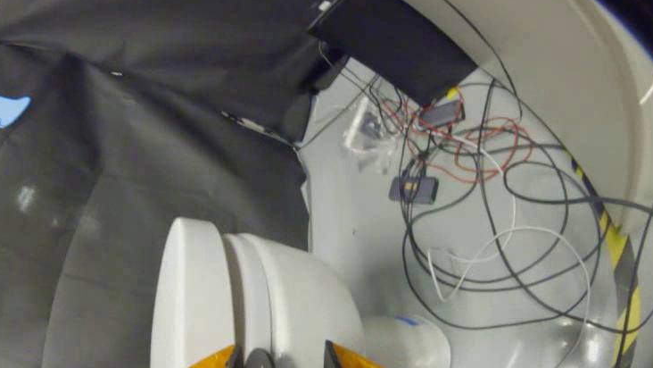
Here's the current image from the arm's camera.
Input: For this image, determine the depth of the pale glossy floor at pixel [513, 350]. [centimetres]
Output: 32
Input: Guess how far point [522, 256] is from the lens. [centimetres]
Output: 39
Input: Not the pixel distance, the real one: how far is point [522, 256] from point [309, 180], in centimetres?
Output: 82
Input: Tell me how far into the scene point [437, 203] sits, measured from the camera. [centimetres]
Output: 59
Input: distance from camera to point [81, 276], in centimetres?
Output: 50
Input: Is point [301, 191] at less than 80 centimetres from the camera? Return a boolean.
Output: false
